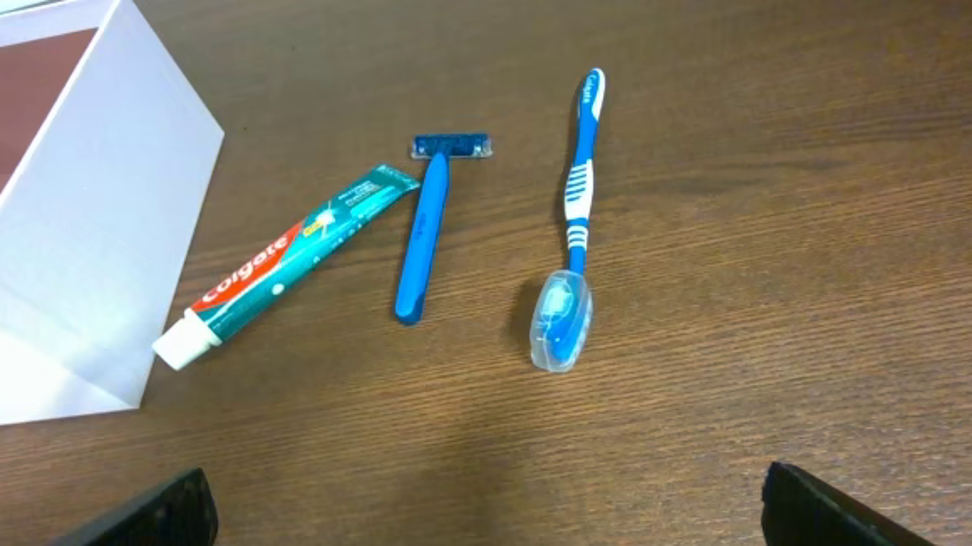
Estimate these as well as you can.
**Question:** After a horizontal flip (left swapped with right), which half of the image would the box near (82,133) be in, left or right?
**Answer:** Right

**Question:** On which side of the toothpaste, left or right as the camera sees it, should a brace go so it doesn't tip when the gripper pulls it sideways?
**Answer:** Right

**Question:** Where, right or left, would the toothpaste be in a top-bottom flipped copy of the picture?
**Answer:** Left

